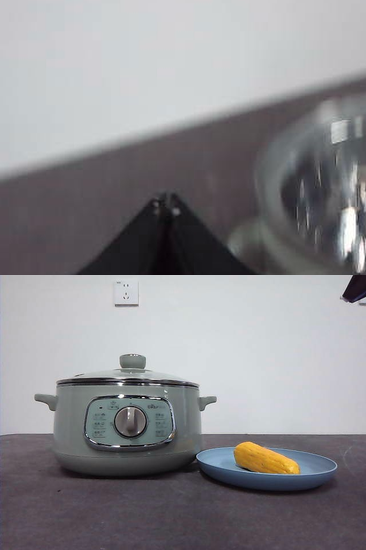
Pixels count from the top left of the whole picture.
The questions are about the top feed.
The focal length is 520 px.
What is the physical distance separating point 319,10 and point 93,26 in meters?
0.351

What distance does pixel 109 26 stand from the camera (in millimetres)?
765

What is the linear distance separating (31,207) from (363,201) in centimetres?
45.3

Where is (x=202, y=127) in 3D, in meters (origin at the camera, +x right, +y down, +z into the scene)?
(0.031, -0.015, 0.820)

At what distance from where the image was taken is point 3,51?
74.8 centimetres

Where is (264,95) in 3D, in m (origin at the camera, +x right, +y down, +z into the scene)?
(0.135, -0.070, 0.864)

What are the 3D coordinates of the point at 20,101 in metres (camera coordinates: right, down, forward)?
(-0.247, -0.055, 0.785)

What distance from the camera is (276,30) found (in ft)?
2.688

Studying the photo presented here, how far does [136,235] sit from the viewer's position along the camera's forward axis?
10.7cm

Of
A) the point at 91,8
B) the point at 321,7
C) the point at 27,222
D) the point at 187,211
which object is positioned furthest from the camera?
the point at 321,7

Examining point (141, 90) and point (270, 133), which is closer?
point (270, 133)

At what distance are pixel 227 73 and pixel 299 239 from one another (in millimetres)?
540

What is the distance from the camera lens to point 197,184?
67.4 cm

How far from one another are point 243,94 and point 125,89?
194mm

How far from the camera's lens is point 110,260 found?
0.316 feet

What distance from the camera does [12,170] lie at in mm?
823

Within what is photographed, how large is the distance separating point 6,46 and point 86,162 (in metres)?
0.208

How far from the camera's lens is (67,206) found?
2.302ft

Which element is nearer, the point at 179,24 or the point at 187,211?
the point at 187,211

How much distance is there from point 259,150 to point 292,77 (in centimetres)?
20.4

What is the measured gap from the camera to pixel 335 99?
79.9 centimetres

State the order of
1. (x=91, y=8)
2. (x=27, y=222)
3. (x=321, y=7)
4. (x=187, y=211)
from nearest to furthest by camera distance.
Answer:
1. (x=187, y=211)
2. (x=27, y=222)
3. (x=91, y=8)
4. (x=321, y=7)

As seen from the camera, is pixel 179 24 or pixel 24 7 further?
pixel 179 24
